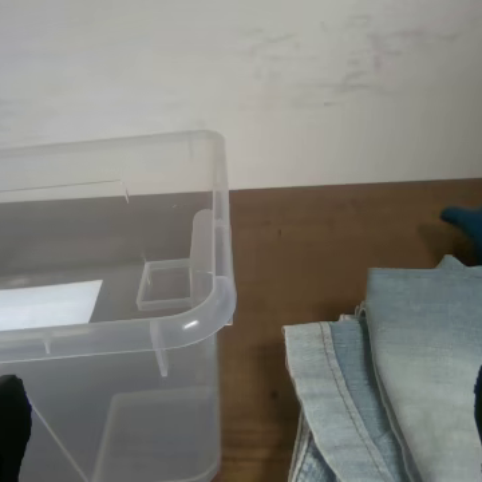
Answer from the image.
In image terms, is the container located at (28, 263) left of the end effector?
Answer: yes
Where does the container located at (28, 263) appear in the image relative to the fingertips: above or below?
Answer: above
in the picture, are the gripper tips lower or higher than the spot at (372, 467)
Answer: higher
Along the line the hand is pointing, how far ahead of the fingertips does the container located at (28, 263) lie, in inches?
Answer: ~13.3 inches
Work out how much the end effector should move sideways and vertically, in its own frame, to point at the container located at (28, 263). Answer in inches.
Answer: left 8.8 inches; down 5.7 inches
